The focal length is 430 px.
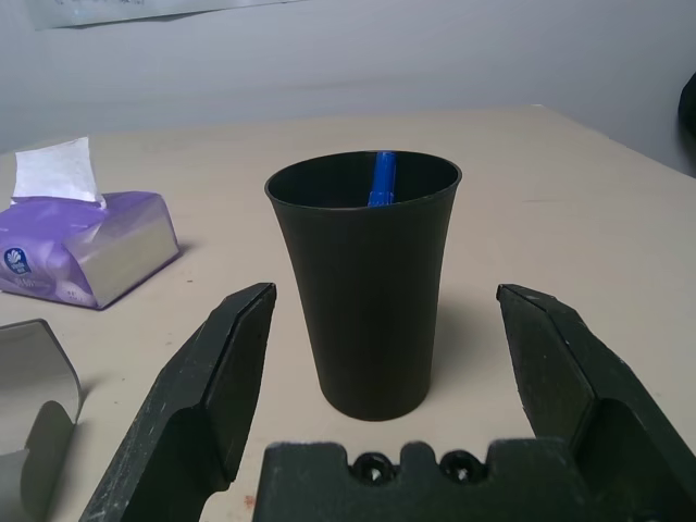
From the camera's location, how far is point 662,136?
134.1 cm

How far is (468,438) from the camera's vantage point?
0.195 metres

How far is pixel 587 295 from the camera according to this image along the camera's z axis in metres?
0.288

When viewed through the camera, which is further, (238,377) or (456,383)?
(456,383)

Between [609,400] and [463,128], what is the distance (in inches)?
30.40

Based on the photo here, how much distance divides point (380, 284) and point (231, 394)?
0.281 ft

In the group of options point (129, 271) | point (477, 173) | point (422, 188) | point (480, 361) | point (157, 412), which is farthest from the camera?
point (477, 173)

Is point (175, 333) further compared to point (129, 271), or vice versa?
point (129, 271)

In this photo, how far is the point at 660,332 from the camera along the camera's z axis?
0.249 m

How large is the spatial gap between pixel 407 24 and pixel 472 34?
19.0 cm

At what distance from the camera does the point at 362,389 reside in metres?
0.195

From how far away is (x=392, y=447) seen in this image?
19.4 cm

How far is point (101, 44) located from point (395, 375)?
60.13 inches

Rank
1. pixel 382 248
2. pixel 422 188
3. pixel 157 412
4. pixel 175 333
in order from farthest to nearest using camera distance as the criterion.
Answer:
pixel 175 333
pixel 422 188
pixel 382 248
pixel 157 412

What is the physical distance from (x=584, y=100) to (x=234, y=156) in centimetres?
113.3

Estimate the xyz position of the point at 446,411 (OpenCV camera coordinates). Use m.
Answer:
(0.052, 0.074, 0.210)

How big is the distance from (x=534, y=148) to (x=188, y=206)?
0.491 m

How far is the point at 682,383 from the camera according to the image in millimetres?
213

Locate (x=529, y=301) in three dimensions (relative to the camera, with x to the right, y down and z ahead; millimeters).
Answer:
(47, 10, 106)

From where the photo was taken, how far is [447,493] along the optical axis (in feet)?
0.175

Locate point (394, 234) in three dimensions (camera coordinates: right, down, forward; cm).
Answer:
(1.9, -0.9, 15.2)

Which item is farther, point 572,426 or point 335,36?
point 335,36

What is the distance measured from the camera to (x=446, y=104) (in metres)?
1.316
